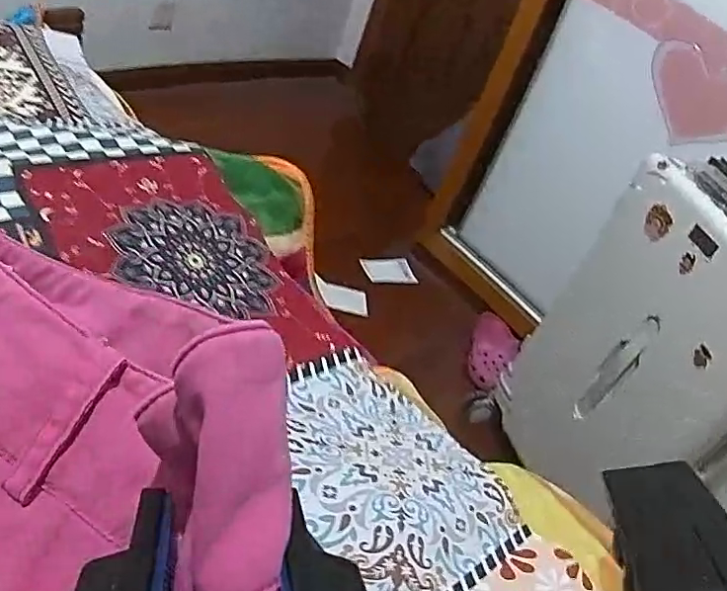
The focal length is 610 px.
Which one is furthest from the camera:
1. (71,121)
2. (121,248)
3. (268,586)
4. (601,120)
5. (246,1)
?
(246,1)

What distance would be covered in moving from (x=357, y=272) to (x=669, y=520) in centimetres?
133.1

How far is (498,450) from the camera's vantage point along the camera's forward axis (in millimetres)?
1140

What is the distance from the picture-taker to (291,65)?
228.2 centimetres

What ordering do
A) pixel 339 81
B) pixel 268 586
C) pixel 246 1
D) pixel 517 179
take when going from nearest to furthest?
pixel 268 586 < pixel 517 179 < pixel 246 1 < pixel 339 81

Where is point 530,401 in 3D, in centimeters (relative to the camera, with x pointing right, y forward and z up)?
(31.5, 108.2, -18.6)

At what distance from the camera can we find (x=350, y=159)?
191.4 cm

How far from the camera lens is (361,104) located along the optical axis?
7.595 ft

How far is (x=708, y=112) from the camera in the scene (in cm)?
101.7

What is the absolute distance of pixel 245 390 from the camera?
0.11 meters

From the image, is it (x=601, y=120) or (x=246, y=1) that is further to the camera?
(x=246, y=1)

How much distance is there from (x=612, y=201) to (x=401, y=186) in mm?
793

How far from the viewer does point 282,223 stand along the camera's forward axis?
19.53 inches

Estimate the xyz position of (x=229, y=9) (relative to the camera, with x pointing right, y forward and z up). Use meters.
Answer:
(-0.411, 1.900, 0.997)

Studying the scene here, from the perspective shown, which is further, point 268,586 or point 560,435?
point 560,435

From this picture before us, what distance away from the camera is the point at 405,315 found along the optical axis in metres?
1.38

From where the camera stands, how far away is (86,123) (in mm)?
492

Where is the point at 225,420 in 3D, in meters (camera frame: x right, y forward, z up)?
(-0.024, 0.104, -0.022)

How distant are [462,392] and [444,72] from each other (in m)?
1.33

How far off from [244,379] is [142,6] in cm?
189.9

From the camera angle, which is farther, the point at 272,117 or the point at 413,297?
the point at 272,117

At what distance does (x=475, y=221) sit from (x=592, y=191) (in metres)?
0.33

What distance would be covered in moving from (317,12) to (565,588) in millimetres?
2304
